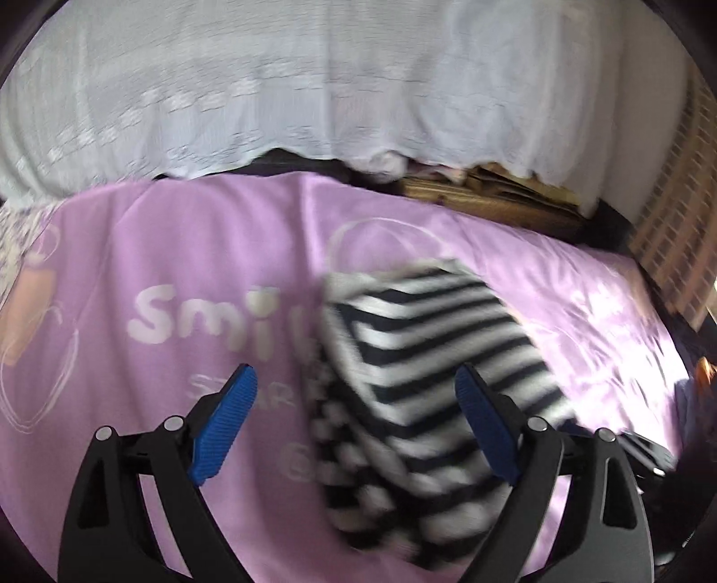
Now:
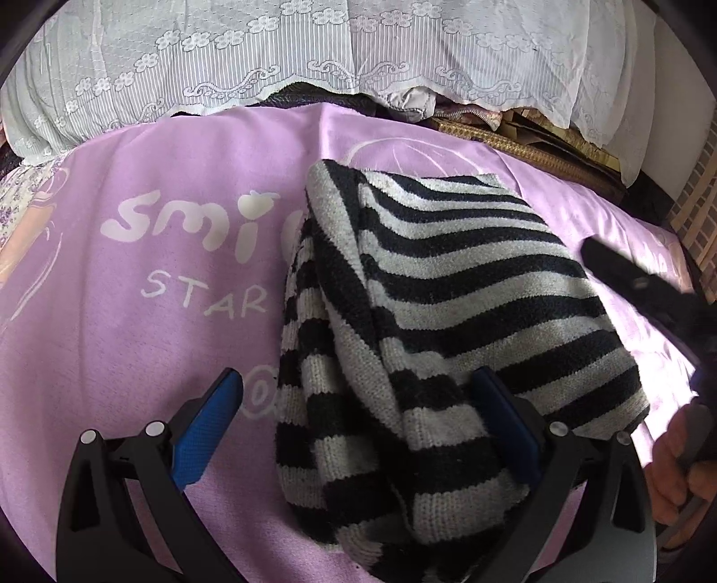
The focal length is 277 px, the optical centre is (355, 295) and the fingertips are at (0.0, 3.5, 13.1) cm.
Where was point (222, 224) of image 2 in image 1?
[239, 324]
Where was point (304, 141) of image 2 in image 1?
[292, 225]
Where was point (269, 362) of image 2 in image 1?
[305, 443]
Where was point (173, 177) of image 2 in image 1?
[182, 271]
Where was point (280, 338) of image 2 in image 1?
[311, 428]
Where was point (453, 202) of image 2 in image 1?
[426, 302]
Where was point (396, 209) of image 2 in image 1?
[383, 323]
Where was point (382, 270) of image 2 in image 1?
[379, 386]
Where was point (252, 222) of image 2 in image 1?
[264, 320]
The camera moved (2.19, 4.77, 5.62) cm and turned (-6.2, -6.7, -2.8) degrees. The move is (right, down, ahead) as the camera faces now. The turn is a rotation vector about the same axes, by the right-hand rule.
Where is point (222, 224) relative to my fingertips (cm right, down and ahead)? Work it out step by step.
Match in image 1: (239, 324)
Lens distortion: too large to triangulate
Depth ≈ 17.8 cm
Right of the camera ≈ -9.6 cm
Down from the camera ≈ -5.1 cm
Offset = (right, down, depth) - fingertips = (-9.6, -5.1, 17.8) - (0.0, 3.5, 13.1) = (-9.6, -8.6, 4.7) cm
Is that point where the fingertips would close? no
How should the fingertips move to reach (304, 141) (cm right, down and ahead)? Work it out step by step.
Match in image 1: (292, 225)
Lens distortion: too large to triangulate
Depth ≈ 26.8 cm
Right of the camera ≈ -5.6 cm
Down from the camera ≈ -17.1 cm
Offset = (right, down, depth) - fingertips = (-5.6, -17.1, 26.8) - (0.0, 3.5, 13.1) = (-5.6, -20.6, 13.7) cm
Is that point where the fingertips would close? no
